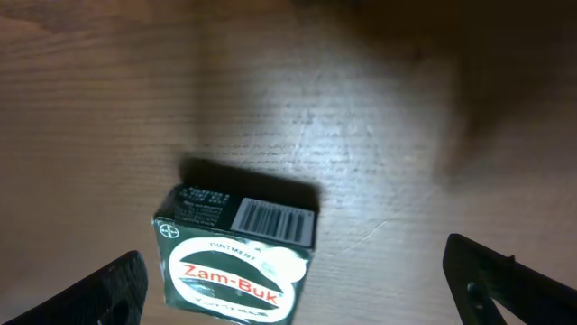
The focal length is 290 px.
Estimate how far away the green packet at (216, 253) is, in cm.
11.6
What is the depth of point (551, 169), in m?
0.098
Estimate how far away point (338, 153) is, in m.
0.110
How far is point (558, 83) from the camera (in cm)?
8.5
